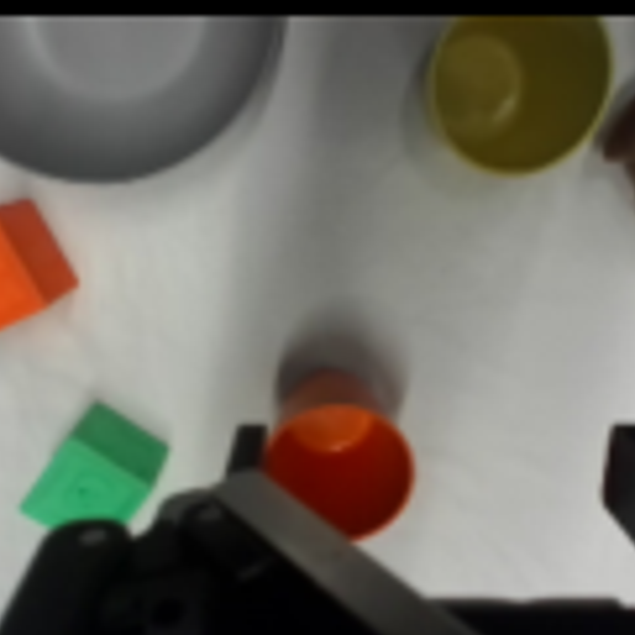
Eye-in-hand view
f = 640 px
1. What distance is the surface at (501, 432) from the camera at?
~15.6 inches.
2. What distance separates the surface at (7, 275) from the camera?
~12.5 inches.
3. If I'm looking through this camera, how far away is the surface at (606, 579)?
~16.7 inches.
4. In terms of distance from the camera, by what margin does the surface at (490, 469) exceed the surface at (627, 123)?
~3.1 inches.
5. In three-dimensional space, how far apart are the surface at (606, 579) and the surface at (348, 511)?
~8.2 inches.
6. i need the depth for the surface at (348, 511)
~13.5 inches.
